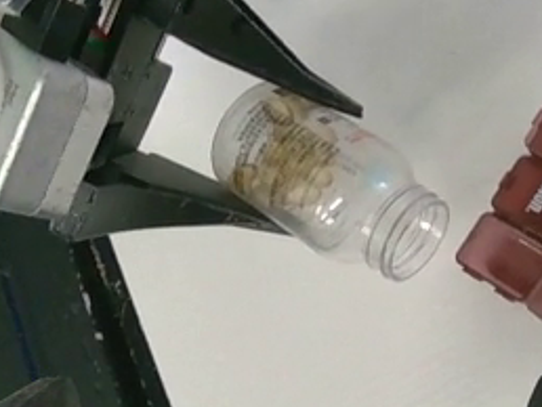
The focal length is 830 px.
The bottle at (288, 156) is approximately 49 millimeters in width.
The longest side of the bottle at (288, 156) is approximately 100 millimeters.
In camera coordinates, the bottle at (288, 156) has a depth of 312 millimeters.
